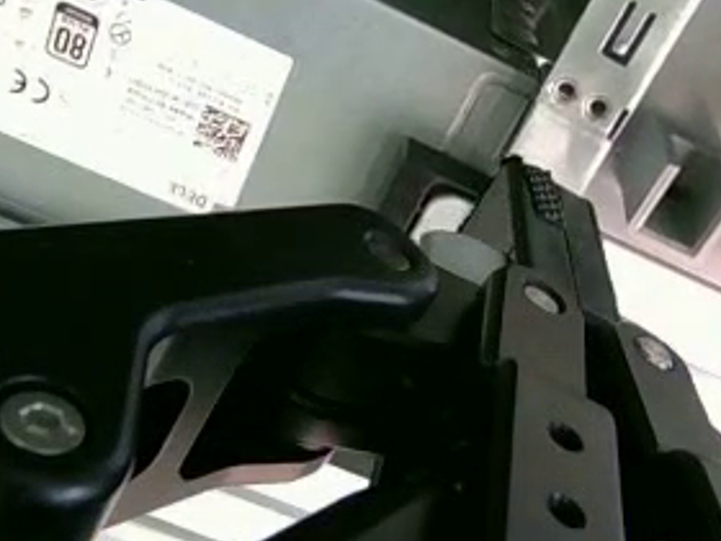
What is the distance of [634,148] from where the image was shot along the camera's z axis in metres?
0.360

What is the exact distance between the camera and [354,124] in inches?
8.33

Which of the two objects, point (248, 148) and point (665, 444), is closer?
point (665, 444)

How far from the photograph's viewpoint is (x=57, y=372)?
81 millimetres

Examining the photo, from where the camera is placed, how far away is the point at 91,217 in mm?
231

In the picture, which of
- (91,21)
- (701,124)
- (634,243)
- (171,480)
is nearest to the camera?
(171,480)

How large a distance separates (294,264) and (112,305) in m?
0.022

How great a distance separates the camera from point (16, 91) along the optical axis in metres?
0.218

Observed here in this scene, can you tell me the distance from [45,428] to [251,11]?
14.2cm

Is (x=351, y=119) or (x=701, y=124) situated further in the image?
(x=701, y=124)

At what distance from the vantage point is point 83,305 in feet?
0.290

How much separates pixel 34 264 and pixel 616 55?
0.126 meters

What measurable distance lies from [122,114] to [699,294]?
265 millimetres

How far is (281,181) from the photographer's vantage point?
0.220 meters

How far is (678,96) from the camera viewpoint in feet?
1.170

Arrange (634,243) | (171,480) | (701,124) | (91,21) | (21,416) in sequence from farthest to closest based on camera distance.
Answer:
(634,243)
(701,124)
(91,21)
(171,480)
(21,416)

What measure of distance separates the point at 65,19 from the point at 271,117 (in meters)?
0.044

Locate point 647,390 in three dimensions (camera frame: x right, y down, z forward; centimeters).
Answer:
(3.2, 1.3, 11.1)

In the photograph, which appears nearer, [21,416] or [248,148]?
[21,416]

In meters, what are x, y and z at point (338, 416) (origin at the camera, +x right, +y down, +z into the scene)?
(-0.002, 0.015, 0.108)

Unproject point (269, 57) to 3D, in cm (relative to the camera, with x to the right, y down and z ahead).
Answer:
(-1.8, -4.2, 20.7)

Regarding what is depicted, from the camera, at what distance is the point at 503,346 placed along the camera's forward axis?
0.348 feet
